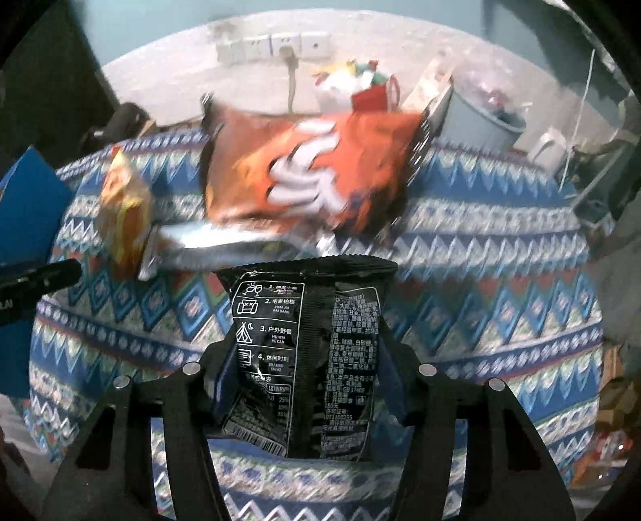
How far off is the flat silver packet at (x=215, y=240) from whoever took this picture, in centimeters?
16
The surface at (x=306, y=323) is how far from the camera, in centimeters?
10
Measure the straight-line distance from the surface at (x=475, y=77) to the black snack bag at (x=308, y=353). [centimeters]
70
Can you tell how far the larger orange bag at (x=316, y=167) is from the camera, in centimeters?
12
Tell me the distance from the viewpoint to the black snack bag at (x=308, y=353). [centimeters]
10
